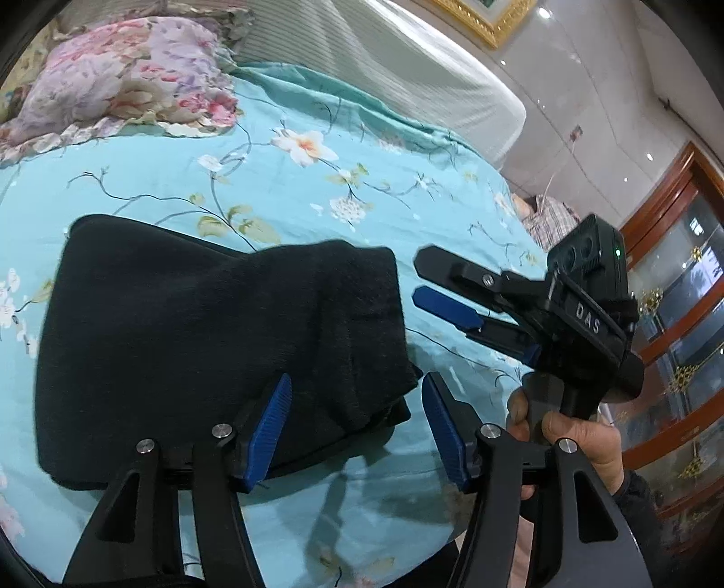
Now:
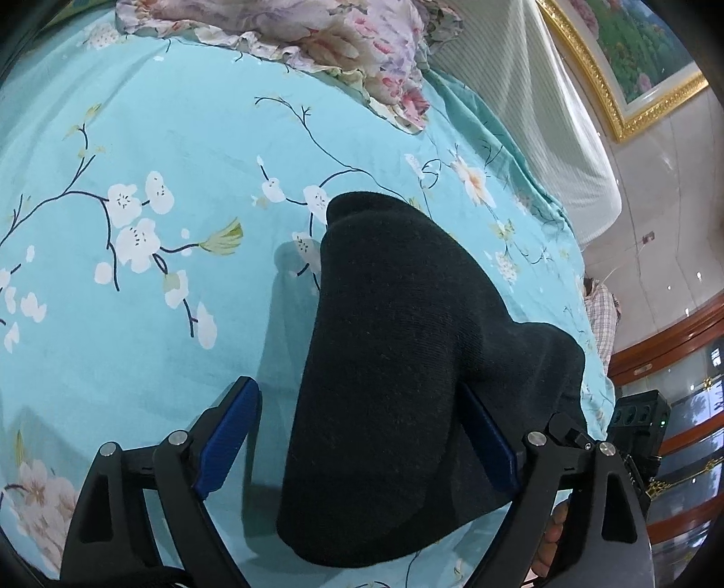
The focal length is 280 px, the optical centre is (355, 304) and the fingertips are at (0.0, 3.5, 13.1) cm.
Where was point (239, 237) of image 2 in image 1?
[49, 287]
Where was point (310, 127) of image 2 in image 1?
[105, 183]
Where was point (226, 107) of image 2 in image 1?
[48, 201]
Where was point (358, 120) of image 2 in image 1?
[150, 153]
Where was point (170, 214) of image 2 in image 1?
[18, 290]
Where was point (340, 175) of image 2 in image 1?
[123, 208]
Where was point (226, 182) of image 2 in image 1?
[44, 256]
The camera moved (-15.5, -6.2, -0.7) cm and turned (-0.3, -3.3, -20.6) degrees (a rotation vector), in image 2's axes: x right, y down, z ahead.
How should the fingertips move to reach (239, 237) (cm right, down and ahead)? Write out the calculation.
In image 1: (49, 287)
Lens distortion: too large to triangulate
Estimated depth ≈ 13.6 cm
Right of the camera ≈ -6.2 cm
Down from the camera ≈ -3.5 cm
From the fingertips = (right, down, depth) - fingertips = (-6.2, -3.5, 13.6) - (0.0, 3.5, 13.1) = (-6.2, -7.0, 0.5) cm
Would the fingertips close on that exact spot? no
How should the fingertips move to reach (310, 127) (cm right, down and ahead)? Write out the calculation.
In image 1: (105, 183)
Lens distortion: too large to triangulate
Estimated depth ≈ 20.3 cm
Right of the camera ≈ -3.9 cm
Down from the camera ≈ -15.1 cm
From the fingertips = (right, down, depth) - fingertips = (-3.9, -15.1, 20.3) - (0.0, 3.5, 13.1) = (-3.9, -18.6, 7.2) cm
Would the fingertips close on that exact spot? no
